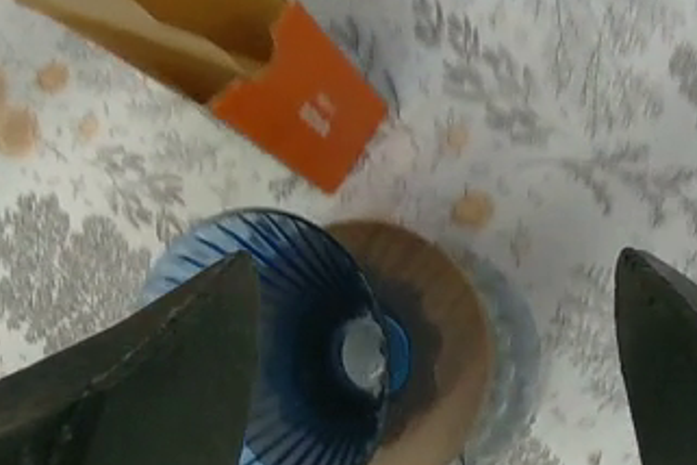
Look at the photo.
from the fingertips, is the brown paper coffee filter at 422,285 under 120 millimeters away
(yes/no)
No.
